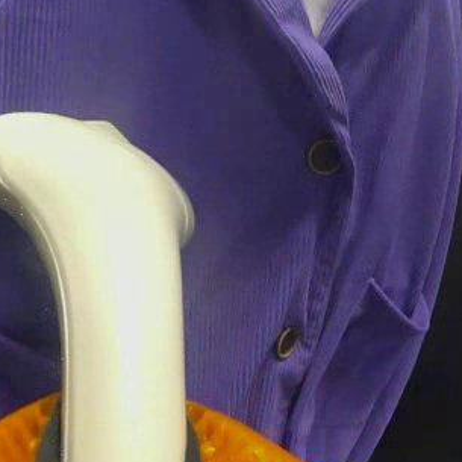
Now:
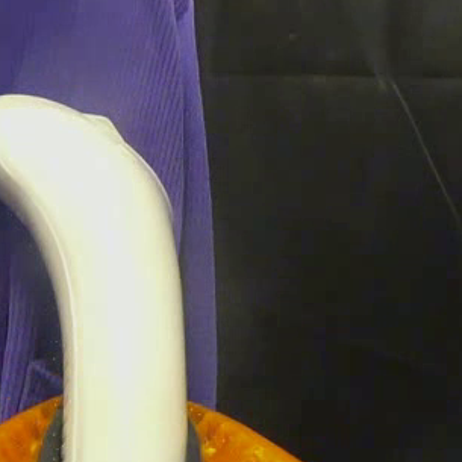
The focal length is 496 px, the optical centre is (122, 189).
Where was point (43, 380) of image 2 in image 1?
[375, 295]
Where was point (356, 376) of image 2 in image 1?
out of view
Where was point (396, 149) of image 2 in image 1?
out of view
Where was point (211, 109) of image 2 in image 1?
hidden
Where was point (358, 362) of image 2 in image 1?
out of view
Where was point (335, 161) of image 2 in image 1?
out of view
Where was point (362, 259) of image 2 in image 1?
out of view
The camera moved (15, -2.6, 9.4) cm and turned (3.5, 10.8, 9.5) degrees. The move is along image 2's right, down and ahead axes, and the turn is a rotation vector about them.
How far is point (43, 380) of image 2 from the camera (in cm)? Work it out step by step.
Match in image 1: (375, 295)
Lens distortion: too large to triangulate
Depth by eye ≈ 20.2 cm
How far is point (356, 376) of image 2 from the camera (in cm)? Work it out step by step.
Match in image 1: out of view, so can't triangulate
Depth by eye ≈ 54.3 cm
